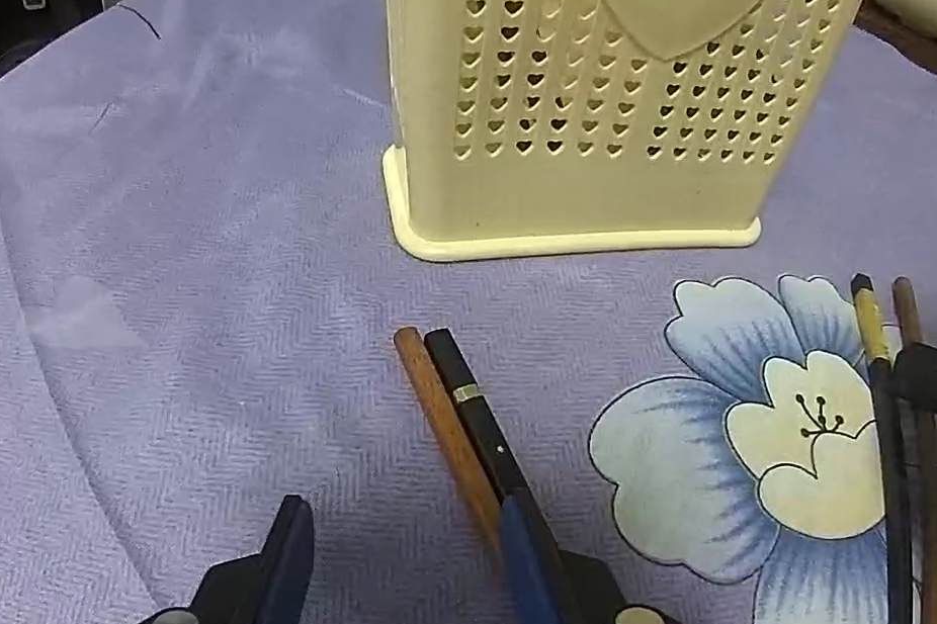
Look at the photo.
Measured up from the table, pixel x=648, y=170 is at 3 centimetres.
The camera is 13 centimetres above the table.
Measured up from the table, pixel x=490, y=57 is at 6 centimetres.
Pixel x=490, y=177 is 3 centimetres above the table.
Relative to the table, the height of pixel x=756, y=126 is 5 centimetres.
